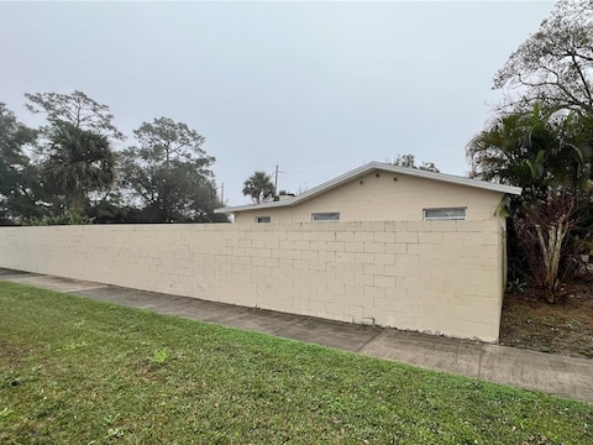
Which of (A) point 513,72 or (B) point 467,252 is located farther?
(A) point 513,72

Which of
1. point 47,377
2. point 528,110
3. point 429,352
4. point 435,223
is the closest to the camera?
point 47,377

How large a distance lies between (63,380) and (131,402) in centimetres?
99

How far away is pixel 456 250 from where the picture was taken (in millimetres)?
4776

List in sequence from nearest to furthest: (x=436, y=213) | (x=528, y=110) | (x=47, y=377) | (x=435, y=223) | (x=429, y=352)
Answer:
(x=47, y=377) → (x=429, y=352) → (x=435, y=223) → (x=436, y=213) → (x=528, y=110)

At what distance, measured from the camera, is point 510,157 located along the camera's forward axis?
828 centimetres

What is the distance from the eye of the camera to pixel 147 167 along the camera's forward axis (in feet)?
110

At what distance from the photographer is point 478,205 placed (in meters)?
8.32

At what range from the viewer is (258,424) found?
2511mm

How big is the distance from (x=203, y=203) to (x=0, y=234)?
19.4 metres

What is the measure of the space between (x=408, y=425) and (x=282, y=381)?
129cm

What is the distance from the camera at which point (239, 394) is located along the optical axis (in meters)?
2.99

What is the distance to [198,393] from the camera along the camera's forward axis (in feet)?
9.93

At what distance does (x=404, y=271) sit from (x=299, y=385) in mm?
2836

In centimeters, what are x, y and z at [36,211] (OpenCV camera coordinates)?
(-2214, -90, 3015)

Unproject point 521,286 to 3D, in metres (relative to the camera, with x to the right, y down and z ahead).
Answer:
(5.25, 1.48, 7.05)

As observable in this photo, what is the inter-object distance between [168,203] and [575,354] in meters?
33.8

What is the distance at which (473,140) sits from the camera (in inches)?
360

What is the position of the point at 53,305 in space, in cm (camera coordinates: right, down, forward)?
(-476, 166, 691)

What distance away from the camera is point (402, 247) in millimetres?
5299

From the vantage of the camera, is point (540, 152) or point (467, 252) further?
point (540, 152)

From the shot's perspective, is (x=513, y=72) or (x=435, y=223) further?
(x=513, y=72)

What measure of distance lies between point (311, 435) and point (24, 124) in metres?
39.2
